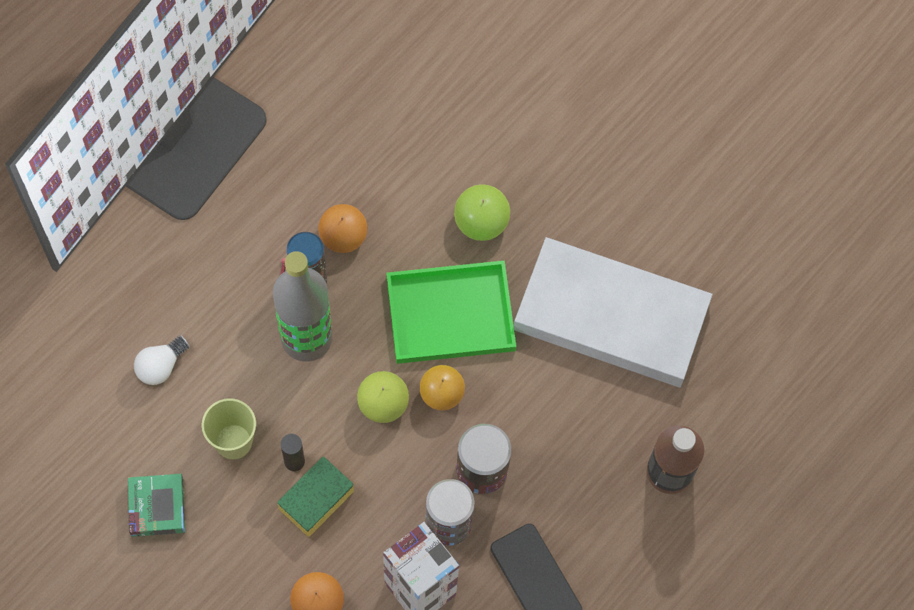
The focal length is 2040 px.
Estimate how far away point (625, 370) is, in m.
2.984
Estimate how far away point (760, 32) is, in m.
3.181
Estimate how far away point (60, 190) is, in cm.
275.8
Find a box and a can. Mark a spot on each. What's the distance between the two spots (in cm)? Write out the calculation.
Box: at (156, 505), depth ≈ 287.0 cm
Can: at (450, 511), depth ≈ 277.9 cm
Gap across the image ≈ 41.3 cm
Depth gap = 287.0 - 277.9 = 9.1 cm
Total distance = √(gap across the image² + depth gap²) = √(41.3² + 9.1²) = 42.3 cm
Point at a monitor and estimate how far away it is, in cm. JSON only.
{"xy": [141, 122], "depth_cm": 288.0}
